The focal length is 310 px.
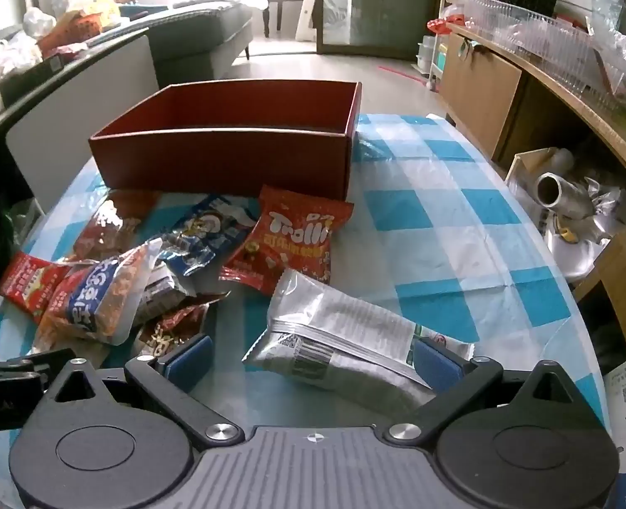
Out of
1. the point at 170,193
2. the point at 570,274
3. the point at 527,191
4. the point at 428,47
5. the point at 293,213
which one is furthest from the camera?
the point at 428,47

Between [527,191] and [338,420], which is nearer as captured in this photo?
[338,420]

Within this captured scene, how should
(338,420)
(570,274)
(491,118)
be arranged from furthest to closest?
(491,118) → (570,274) → (338,420)

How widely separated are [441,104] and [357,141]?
27.16 inches

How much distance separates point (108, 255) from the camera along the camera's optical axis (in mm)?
233

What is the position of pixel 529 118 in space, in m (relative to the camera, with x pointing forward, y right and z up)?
(0.497, 0.458, 0.298)

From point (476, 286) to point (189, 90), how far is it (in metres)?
0.442

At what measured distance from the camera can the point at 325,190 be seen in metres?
0.267

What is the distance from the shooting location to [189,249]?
0.218 m

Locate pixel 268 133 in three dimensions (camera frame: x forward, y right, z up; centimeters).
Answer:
(23.8, -3.6, 9.9)

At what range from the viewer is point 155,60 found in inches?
30.81

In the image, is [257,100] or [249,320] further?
[257,100]

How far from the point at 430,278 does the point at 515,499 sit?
209 mm

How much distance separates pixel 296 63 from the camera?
148.1 centimetres

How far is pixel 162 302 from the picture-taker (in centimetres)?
19.1

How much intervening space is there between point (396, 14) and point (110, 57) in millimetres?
1714

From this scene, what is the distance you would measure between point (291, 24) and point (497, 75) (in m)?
2.495

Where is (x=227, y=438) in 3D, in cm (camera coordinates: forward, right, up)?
(5.4, -1.8, -3.7)

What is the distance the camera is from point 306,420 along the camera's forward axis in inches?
6.51

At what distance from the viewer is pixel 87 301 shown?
0.530ft

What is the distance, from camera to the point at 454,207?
0.931ft

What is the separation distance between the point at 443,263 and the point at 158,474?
0.242 m

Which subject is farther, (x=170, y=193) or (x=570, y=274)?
(x=570, y=274)
